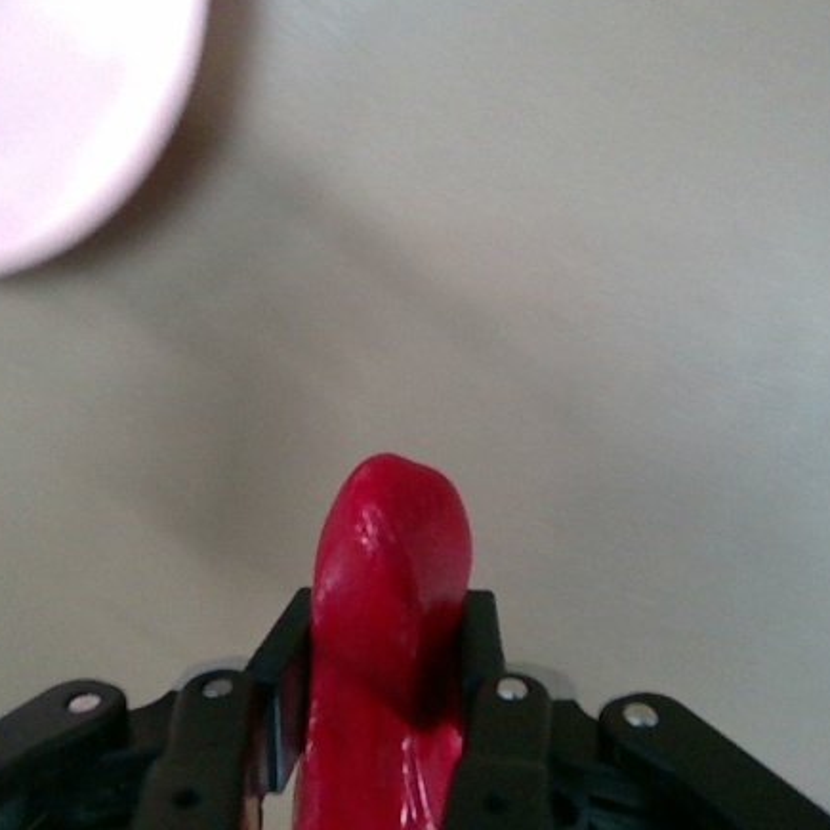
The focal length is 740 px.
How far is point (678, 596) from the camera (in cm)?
28.2
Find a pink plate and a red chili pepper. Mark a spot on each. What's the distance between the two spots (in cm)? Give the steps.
Pink plate: at (8, 56), depth ≈ 22.8 cm
Red chili pepper: at (395, 554), depth ≈ 13.2 cm
Difference across the image ≈ 18.2 cm
Depth difference = 22.8 − 13.2 = 9.6 cm
Distance = √(difference across the image² + depth difference²) = √(18.2² + 9.6²) = 20.6 cm
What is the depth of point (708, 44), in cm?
22.3
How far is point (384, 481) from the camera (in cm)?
14.0
